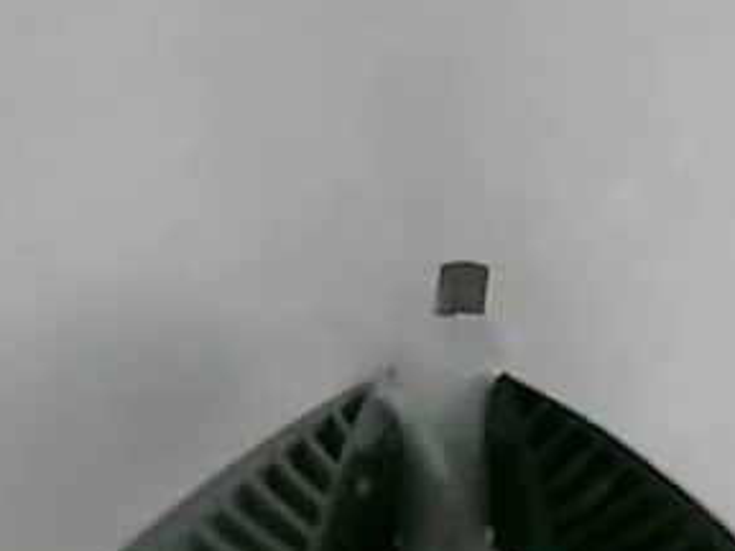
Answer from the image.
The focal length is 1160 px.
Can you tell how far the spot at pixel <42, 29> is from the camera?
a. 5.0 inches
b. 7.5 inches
b.
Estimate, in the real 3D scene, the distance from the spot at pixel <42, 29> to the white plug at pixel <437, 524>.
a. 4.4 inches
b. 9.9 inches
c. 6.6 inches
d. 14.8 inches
a.
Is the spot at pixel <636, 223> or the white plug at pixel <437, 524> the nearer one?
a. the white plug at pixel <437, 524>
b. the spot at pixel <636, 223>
a.
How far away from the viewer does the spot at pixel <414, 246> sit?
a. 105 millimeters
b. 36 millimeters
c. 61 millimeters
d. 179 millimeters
d.
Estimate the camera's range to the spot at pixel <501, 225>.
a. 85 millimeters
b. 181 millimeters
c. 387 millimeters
b.
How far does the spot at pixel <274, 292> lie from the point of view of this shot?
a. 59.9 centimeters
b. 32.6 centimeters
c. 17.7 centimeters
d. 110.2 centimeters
c.
